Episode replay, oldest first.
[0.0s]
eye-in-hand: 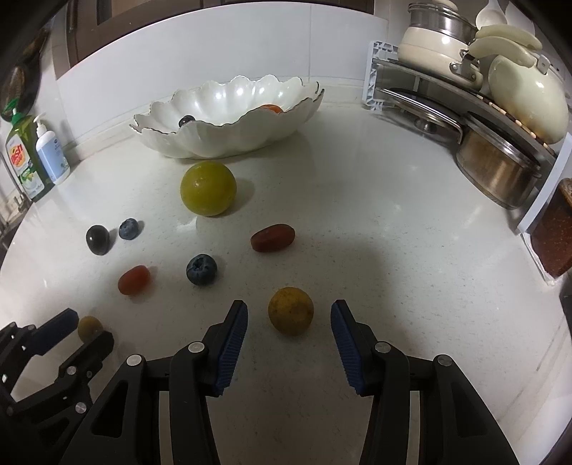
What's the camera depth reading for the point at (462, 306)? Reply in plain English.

It's 0.132 m away.

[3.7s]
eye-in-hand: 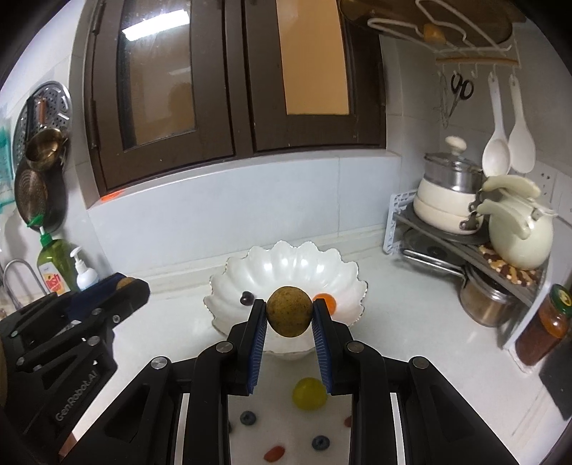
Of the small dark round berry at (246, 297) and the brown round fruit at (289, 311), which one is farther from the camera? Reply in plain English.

Farther: the small dark round berry

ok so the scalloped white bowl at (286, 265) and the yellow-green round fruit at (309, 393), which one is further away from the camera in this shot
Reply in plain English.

I'd go with the scalloped white bowl.

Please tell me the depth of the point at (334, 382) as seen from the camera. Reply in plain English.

0.066 m, roughly.

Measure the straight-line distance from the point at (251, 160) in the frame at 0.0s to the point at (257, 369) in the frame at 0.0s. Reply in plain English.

I'd say 0.221 m.

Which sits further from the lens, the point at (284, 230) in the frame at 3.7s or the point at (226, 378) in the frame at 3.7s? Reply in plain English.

The point at (284, 230) in the frame at 3.7s is deeper.

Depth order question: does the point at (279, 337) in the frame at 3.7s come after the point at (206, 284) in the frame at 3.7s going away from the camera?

No.

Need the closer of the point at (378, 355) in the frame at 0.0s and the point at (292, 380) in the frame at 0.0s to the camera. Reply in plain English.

The point at (378, 355) in the frame at 0.0s is in front.

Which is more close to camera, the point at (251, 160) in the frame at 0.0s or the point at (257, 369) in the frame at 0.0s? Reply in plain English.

Looks like the point at (257, 369) in the frame at 0.0s.

